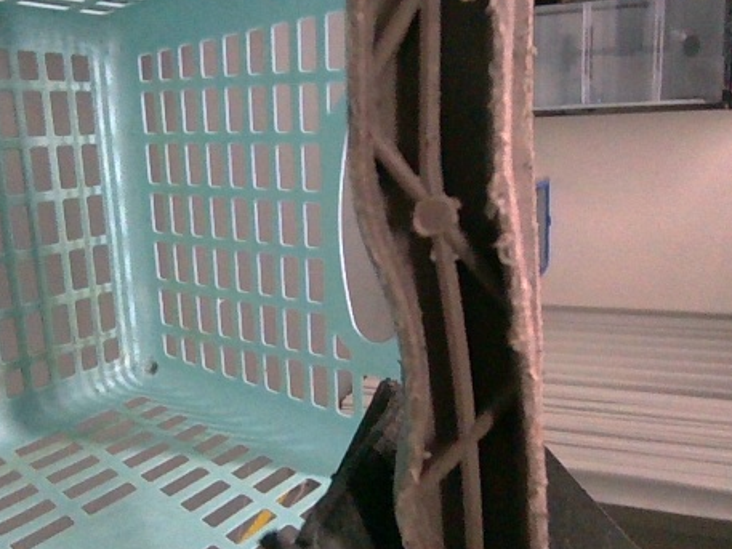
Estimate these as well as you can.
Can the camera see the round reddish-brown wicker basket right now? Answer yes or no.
No.
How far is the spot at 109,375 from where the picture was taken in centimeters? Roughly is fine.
37
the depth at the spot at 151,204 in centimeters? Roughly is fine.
36
